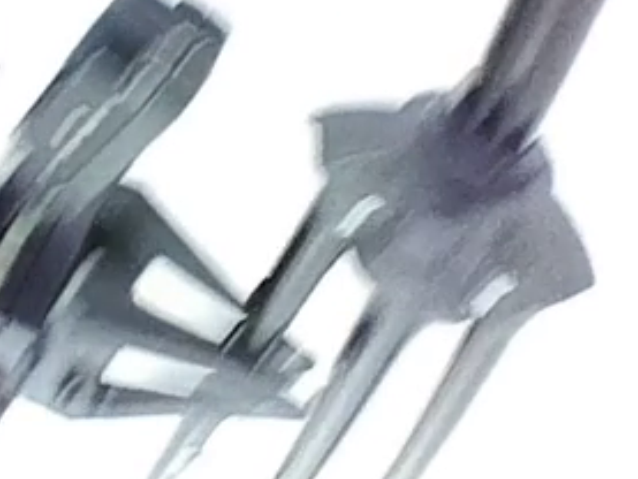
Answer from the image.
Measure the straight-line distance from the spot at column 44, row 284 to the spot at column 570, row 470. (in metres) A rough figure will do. 0.40 metres
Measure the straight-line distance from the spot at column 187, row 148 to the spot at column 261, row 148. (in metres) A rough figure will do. 0.06 metres
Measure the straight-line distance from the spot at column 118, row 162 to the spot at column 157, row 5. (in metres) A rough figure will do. 0.03 metres
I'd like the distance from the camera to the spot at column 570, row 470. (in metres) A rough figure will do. 0.48 metres
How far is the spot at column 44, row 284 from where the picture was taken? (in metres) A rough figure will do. 0.19 metres
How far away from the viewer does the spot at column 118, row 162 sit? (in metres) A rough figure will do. 0.16 metres
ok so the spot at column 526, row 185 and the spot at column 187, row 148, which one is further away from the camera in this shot the spot at column 187, row 148
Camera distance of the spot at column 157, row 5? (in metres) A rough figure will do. 0.15 metres
